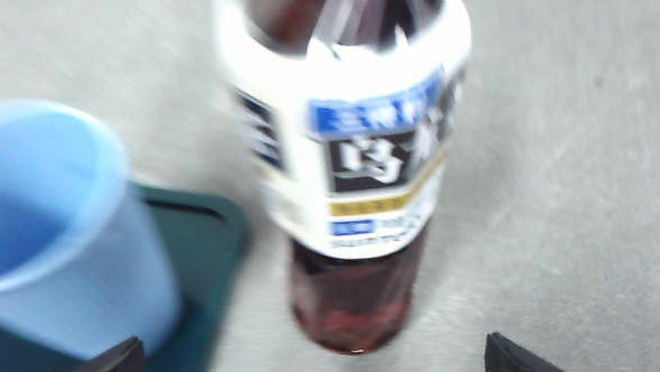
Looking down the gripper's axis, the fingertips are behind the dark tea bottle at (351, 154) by 0.019 m.
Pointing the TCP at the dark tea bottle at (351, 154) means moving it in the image up.
